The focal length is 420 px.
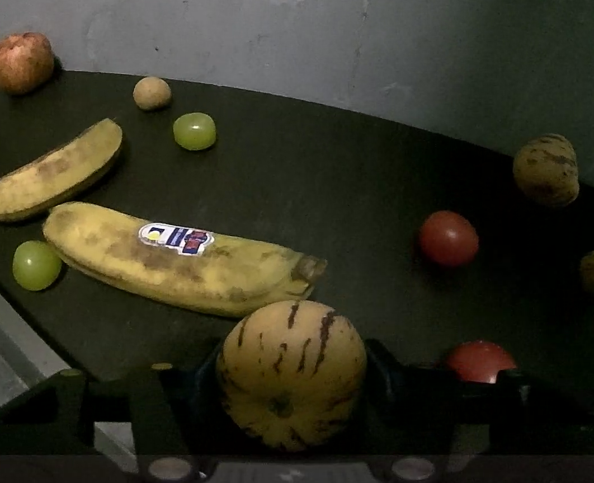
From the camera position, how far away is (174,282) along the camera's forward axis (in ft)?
0.531

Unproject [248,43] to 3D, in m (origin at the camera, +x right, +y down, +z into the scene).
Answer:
(-0.037, -0.154, 0.296)

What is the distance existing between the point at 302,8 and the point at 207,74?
0.334ft

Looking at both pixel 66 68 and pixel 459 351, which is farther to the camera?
pixel 66 68

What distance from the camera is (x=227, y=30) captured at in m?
0.290

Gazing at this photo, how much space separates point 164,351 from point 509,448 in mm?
146

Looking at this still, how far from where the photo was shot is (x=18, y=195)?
19.2 cm

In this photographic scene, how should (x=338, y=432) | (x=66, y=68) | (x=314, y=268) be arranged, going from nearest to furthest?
(x=338, y=432) < (x=314, y=268) < (x=66, y=68)

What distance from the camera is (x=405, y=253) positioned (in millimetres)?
219

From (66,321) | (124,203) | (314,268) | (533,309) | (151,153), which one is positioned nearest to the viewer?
(314,268)

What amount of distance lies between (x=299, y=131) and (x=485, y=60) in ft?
0.481

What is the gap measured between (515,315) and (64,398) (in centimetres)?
20.6

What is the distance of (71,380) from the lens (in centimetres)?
8.9

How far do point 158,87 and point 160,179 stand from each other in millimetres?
86

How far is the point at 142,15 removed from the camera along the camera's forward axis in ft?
0.959

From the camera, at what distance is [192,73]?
12.82 inches

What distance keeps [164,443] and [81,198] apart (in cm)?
20.1

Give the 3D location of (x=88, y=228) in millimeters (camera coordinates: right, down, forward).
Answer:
(-93, -6, 168)

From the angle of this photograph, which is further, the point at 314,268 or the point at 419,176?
the point at 419,176

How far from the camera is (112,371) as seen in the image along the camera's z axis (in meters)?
0.161

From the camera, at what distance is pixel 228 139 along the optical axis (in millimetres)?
273

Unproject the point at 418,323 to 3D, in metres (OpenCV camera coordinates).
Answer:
(0.058, 0.039, 0.191)

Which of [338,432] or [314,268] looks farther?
[314,268]
